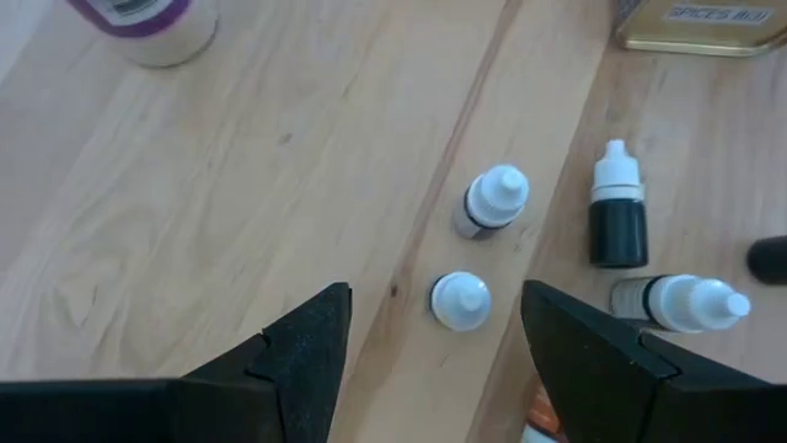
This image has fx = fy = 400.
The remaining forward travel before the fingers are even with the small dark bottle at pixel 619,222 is four centimetres.
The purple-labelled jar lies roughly fourteen centimetres from the fingertips.
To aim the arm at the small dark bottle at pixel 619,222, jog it seven centimetres right and one centimetre up.
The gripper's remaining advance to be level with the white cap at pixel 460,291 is two centimetres.
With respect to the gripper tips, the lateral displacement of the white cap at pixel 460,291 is one centimetre right.
